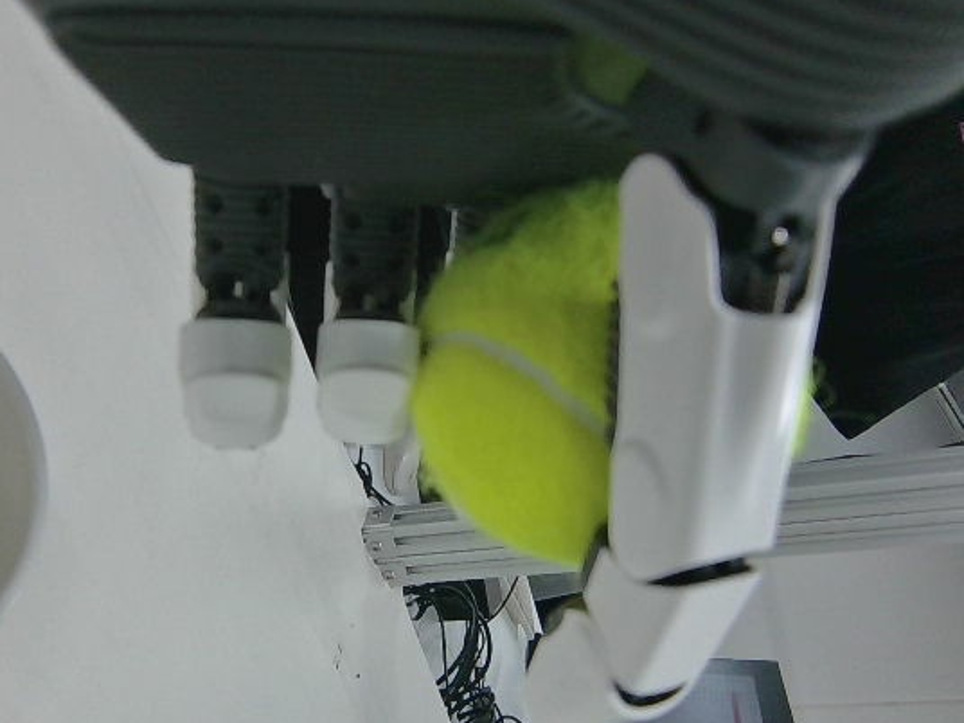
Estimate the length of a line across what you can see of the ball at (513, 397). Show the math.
Real span ≈ 4.7 cm
Edge pixels: (510, 548), (518, 202)
Apparent span = √((518 - 510)² + (548 - 202)²) = 346 px
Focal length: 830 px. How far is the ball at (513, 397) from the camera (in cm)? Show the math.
Distance = focal length · real span / apparent span = 830 · 4.7 / 346 = 11.3 cm
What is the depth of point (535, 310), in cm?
10.5
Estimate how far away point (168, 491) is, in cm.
44.9
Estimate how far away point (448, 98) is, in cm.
8.4
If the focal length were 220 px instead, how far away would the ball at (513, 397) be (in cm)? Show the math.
Distance = focal length · real span / apparent span = 220 · 4.7 / 346 = 3.0 cm
